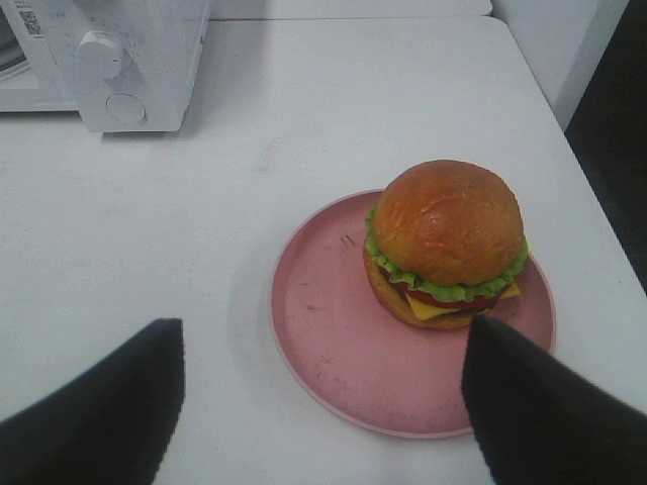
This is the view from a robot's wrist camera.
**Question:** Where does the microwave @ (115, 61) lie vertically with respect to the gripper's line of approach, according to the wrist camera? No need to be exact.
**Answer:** 0.05 meters up.

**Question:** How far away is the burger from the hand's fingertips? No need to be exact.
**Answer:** 0.22 meters.

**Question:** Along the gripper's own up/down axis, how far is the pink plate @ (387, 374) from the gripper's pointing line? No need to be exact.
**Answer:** 0.16 meters down.

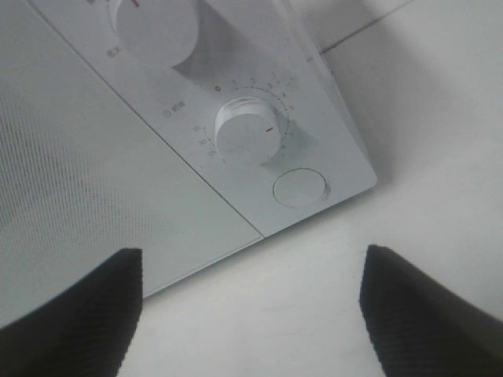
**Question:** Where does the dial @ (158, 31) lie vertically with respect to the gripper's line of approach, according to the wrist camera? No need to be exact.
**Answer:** 0.07 meters up.

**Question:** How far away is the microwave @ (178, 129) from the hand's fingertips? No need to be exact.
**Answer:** 0.13 meters.

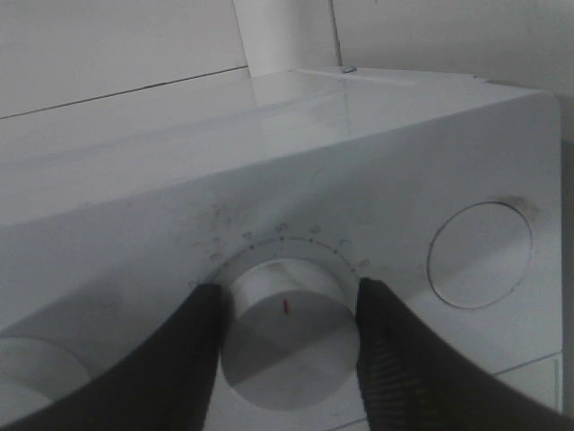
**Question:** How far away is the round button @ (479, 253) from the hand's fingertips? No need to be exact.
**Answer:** 0.06 meters.

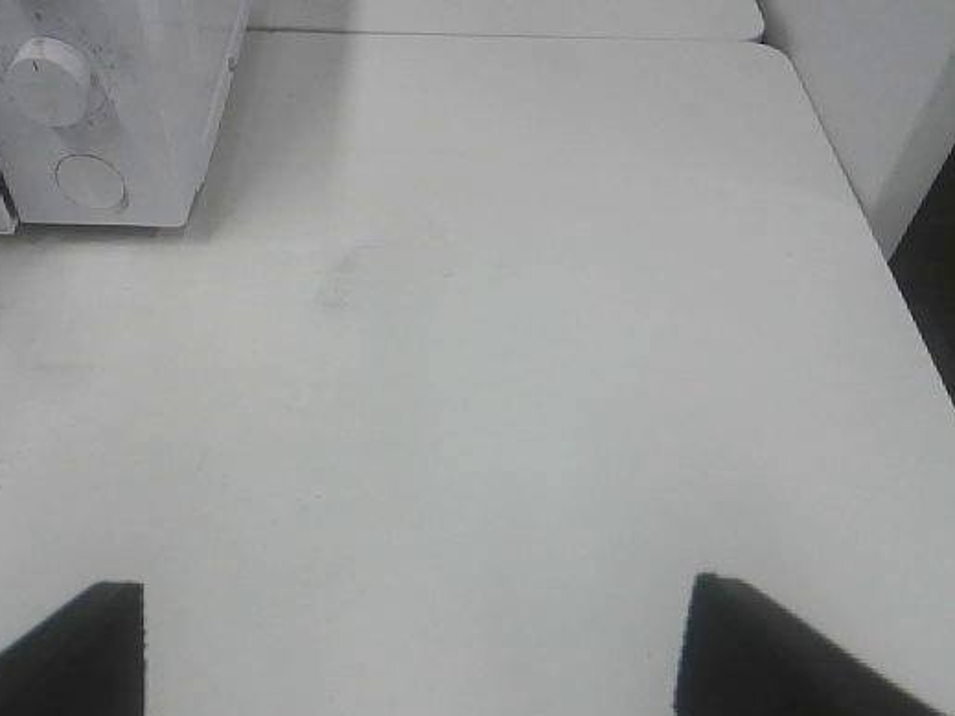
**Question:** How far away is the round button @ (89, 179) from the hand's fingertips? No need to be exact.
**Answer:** 0.43 meters.

